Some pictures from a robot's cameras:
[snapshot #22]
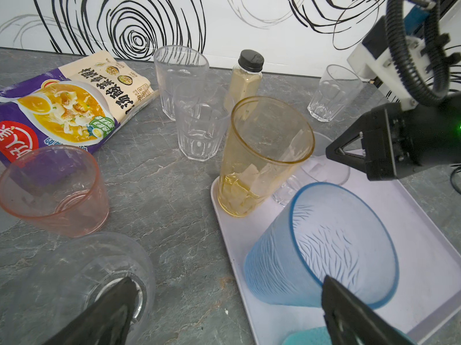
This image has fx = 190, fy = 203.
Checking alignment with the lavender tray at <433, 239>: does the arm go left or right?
Right
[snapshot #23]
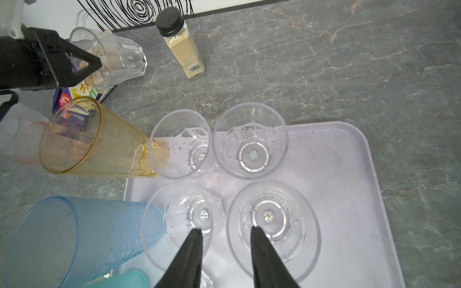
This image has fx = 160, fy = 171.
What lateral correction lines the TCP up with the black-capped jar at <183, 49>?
Left: 68 millimeters
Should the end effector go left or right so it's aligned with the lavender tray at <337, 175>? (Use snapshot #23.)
Right
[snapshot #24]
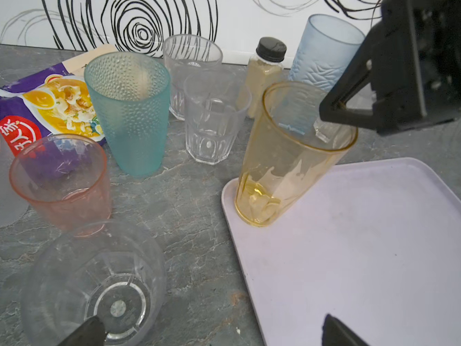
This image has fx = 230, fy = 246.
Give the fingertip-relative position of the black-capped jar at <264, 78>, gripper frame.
Right: 81 millimeters, up: 78 millimeters, forward: 322 millimeters
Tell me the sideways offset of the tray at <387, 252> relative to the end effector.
Right: 228 millimeters
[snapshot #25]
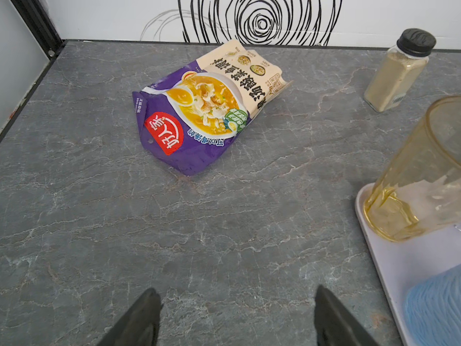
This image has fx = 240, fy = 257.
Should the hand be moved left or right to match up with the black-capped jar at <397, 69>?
Right
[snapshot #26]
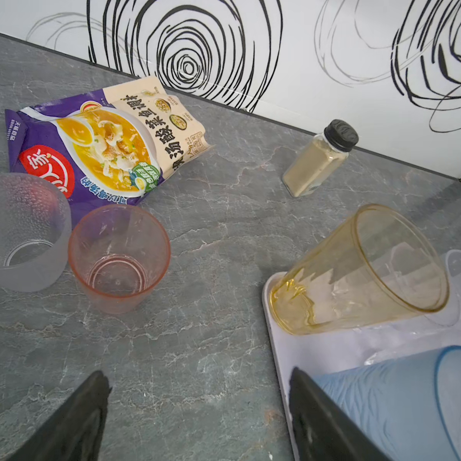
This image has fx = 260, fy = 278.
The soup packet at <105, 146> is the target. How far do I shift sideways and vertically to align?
Left: 110 millimeters, up: 36 millimeters
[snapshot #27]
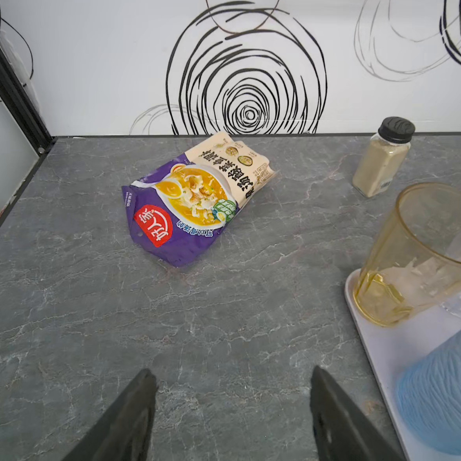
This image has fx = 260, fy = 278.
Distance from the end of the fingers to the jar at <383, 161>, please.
378 millimeters
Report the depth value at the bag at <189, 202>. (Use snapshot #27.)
395 millimeters
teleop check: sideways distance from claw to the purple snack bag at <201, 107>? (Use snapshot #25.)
Left: 51 millimeters
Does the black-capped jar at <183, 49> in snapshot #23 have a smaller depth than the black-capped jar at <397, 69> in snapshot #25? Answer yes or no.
Yes
